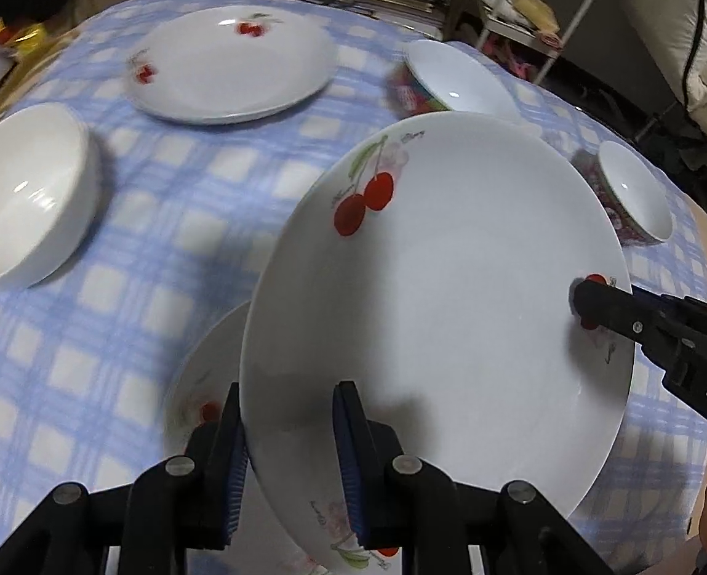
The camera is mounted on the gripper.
What's the distance to the point at x=342, y=432 from the camera position, in inches? Roughly is fine. Digits only.
4
Please tell me the depth of the point at x=487, y=277 as seen from the camera. Give it in inches. Roughly is fine. Digits only.
6
Would you say the point at x=179, y=484 is behind the point at x=75, y=428, depth-wise, from the camera's view?
no
How far away does the point at x=210, y=402 sit from the point where this was shot, in inches? Roughly is fine. Digits only.
8
Which is farther out, the point at x=200, y=296 or the point at x=319, y=106?
point at x=319, y=106
Roughly how far is the point at x=487, y=277 from the point at x=342, y=432 in the actual scene, in inches? Roughly is fine. Digits only.
4
